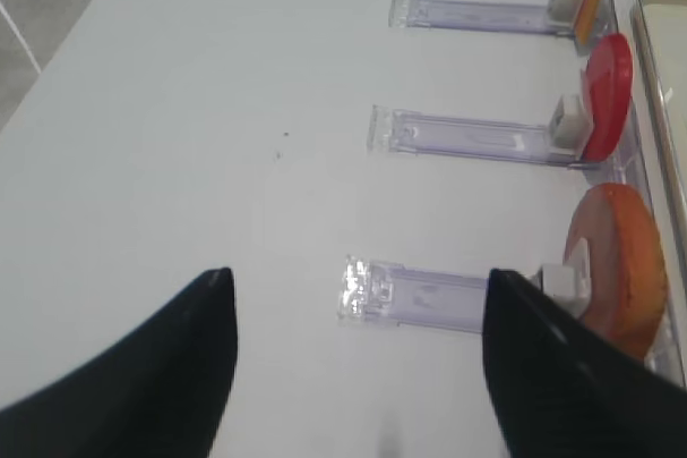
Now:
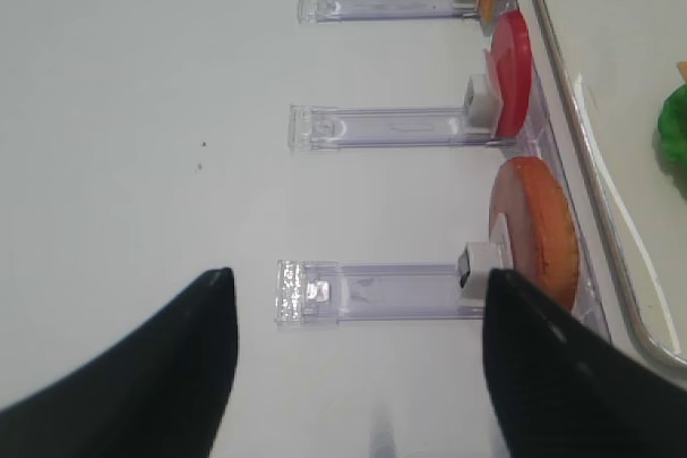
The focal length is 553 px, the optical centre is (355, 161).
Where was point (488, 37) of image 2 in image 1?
[583, 58]
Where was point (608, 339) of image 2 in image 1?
[681, 382]
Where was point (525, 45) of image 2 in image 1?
[626, 71]
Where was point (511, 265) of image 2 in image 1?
[588, 293]
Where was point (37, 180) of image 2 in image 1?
[131, 149]
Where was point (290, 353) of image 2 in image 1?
[349, 347]
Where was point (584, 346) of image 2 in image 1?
on the gripper
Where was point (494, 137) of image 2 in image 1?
[578, 160]
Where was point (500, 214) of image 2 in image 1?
[582, 239]
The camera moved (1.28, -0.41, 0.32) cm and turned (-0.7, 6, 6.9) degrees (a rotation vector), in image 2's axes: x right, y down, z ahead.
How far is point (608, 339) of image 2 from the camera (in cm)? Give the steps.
Match in image 1: (681, 382)
Lens distortion: small
Without the rotation = (681, 382) rotated by (0.7, -6, -6.9) degrees = (628, 327)
Disparity in x = 628 - 608 = 20 px
Pixels from centre = 628 - 355 = 273 px
Depth = (focal length * move right - pixels from centre * move ahead) / disparity = (553 * 1.28 - 273 * 0.32) / 20 = (707.84 - 87.36) / 20 = 620.48 / 20 = 31.0 cm
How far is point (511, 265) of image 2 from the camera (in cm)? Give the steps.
Match in image 1: (588, 293)
Lens distortion: small
Without the rotation = (588, 293) rotated by (0.7, -6, -6.9) degrees = (535, 257)
Disparity in x = 535 - 511 = 24 px
Pixels from centre = 535 - 355 = 180 px
Depth = (focal length * move right - pixels from centre * move ahead) / disparity = (553 * 1.28 - 180 * 0.32) / 24 = (707.84 - 57.6) / 24 = 650.24 / 24 = 27.1 cm
